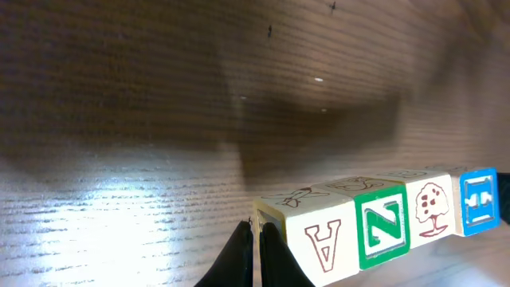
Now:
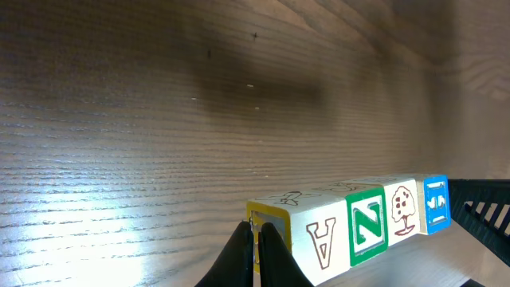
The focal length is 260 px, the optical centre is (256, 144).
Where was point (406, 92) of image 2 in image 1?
[496, 88]
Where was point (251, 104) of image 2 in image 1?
[317, 105]
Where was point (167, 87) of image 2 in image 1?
[210, 81]
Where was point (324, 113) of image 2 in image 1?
[401, 116]
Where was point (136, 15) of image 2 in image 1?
out of view
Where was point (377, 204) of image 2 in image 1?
moved
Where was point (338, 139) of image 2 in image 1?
[410, 148]
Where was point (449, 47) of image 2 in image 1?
out of view
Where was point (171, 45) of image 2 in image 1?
[219, 17]
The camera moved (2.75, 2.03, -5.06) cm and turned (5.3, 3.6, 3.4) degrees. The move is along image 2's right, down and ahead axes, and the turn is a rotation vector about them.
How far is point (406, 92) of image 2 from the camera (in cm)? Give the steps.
Match in image 1: (496, 88)
Lens distortion: small
Without the rotation = (496, 88) rotated by (-5.3, -3.6, -3.4) degrees = (461, 102)
Disparity in x = 461 - 406 = 55 px
Pixels from centre = 461 - 256 = 205 px
Depth = (focal length * move right - pixels from centre * move ahead) / disparity = (260 * 2.75 - 205 * (-5.06)) / 55 = (715 - (-1037.3)) / 55 = 1752.3 / 55 = 31.9 cm
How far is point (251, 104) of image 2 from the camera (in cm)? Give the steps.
Match in image 1: (317, 105)
Lens distortion: small
Without the rotation = (317, 105) rotated by (-5.3, -3.6, -3.4) degrees = (298, 127)
Disparity in x = 298 - 251 = 47 px
Pixels from centre = 298 - 256 = 42 px
Depth = (focal length * move right - pixels from centre * move ahead) / disparity = (260 * 2.75 - 42 * (-5.06)) / 47 = (715 - (-212.52)) / 47 = 927.52 / 47 = 19.7 cm
